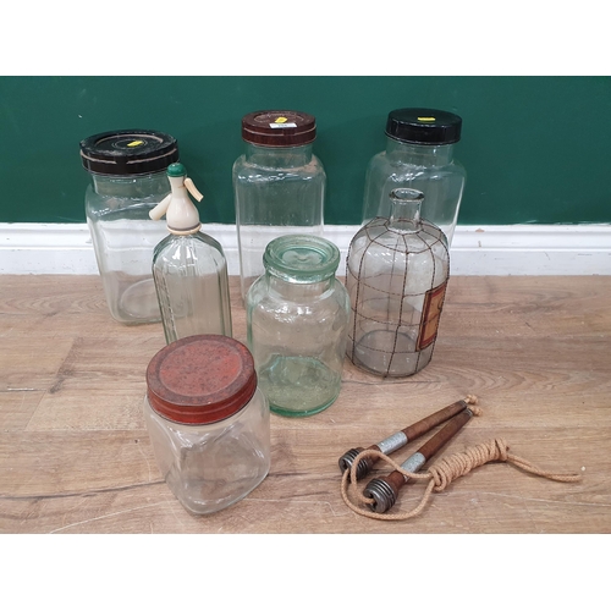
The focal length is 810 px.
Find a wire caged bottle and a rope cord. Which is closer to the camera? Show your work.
Wire caged bottle: pixel (395, 289), depth ~ 139.3 cm
Rope cord: pixel (441, 475), depth ~ 106.7 cm
Depths: 106.7 < 139.3
Closer: rope cord
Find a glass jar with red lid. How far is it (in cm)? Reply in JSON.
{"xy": [208, 420], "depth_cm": 97.1}
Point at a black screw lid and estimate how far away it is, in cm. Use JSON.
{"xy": [128, 152], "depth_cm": 119.7}
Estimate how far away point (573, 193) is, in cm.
147.9
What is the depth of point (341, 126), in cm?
137.9
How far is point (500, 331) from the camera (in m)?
1.365
